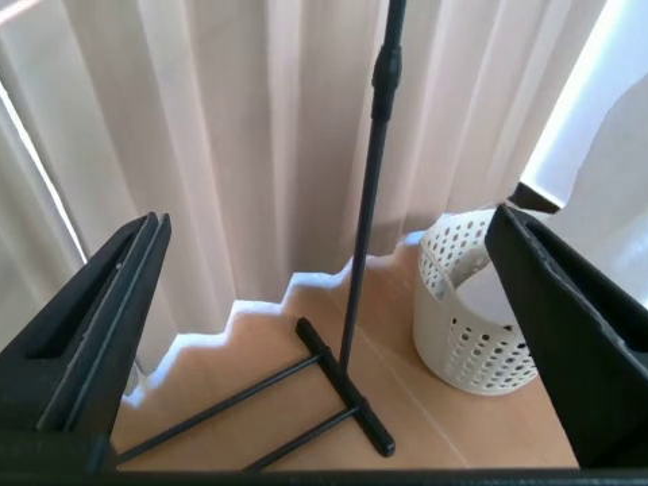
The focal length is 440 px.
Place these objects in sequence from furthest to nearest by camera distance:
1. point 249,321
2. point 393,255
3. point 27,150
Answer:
point 393,255 > point 249,321 > point 27,150

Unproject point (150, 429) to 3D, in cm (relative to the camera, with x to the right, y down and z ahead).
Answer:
(-40.9, 44.0, 102.2)

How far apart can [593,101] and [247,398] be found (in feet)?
4.212

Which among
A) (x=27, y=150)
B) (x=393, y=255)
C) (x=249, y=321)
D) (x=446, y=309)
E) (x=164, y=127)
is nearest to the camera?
(x=27, y=150)

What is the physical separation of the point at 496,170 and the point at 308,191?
0.733 m

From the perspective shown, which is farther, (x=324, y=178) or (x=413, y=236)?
(x=413, y=236)

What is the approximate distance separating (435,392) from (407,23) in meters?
0.851

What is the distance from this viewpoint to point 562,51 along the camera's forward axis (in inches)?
49.10

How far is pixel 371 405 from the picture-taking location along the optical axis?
1.100 m

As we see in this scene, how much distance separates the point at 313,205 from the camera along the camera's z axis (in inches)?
44.82

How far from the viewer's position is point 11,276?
75.5 cm

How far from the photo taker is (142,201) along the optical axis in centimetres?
82.1

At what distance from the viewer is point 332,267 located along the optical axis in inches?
51.73

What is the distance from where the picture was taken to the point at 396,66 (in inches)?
21.50

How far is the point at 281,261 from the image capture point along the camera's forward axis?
3.721ft

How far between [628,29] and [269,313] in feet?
3.993

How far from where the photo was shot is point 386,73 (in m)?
0.547

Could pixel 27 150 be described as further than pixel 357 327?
No

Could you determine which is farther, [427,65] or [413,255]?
[413,255]

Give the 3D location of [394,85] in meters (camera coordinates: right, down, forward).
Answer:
(0.087, -0.197, 0.561)

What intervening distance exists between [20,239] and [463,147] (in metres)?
1.113

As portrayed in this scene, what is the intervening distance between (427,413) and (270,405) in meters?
0.380

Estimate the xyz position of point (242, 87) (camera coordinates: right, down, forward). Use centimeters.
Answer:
(-14.5, -27.6, 77.8)
